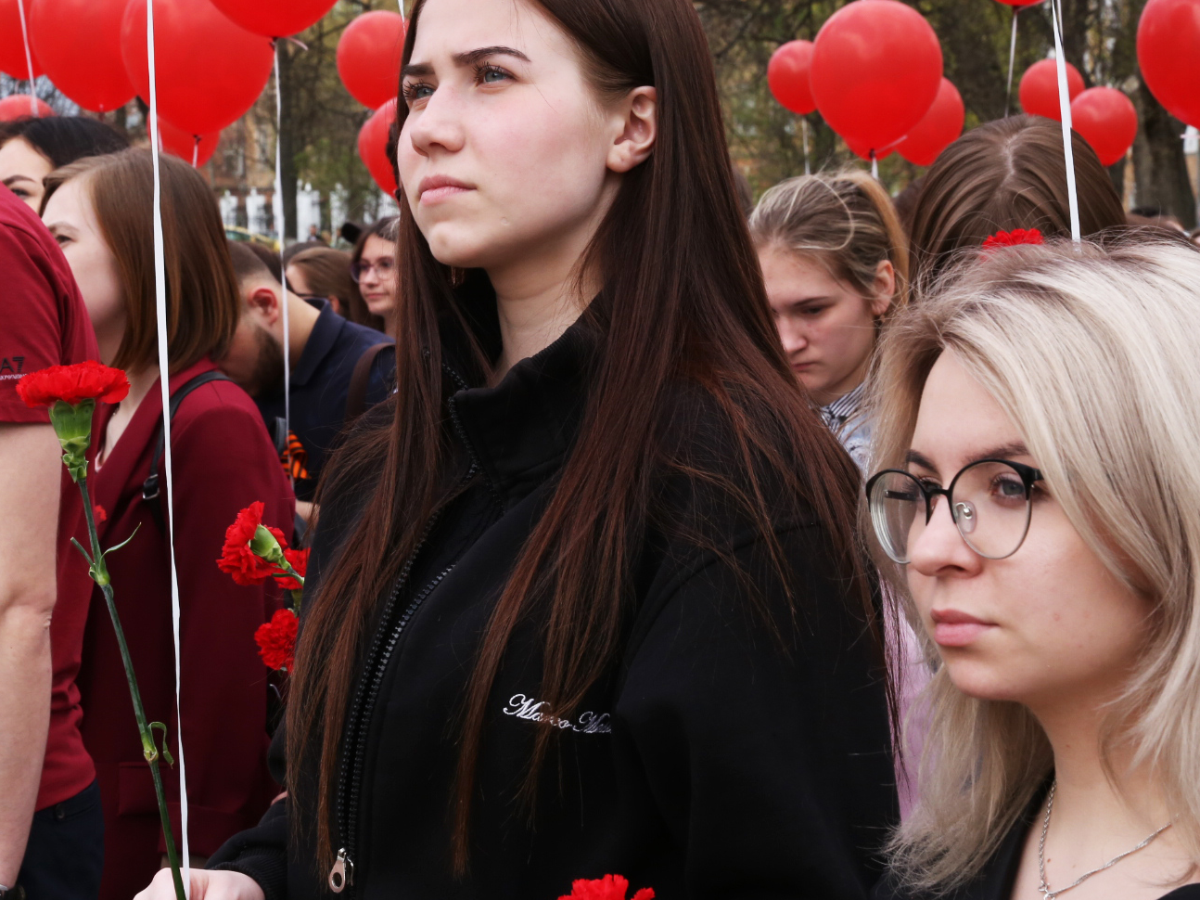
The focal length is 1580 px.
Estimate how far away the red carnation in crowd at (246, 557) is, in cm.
217.6
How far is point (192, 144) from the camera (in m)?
6.943
